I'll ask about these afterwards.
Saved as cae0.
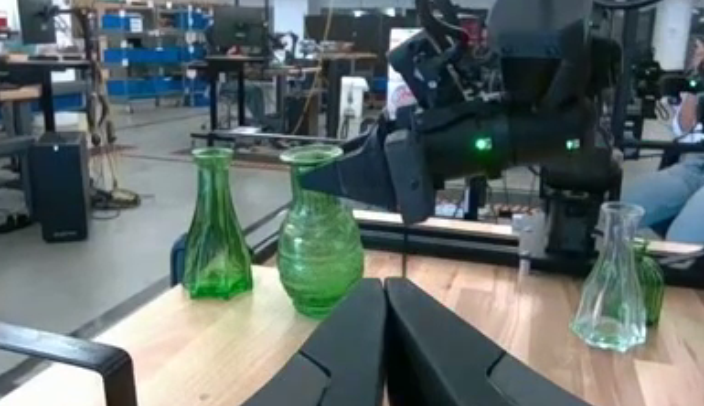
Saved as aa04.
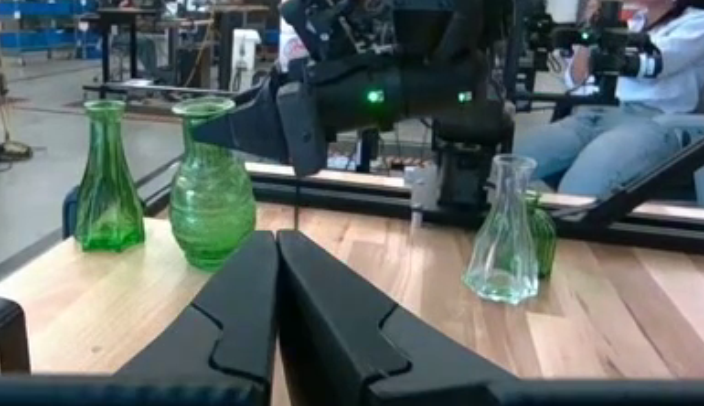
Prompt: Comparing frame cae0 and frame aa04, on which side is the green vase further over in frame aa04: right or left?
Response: left

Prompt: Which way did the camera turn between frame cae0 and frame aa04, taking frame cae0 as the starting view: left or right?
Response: right

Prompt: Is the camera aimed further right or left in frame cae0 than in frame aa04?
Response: left

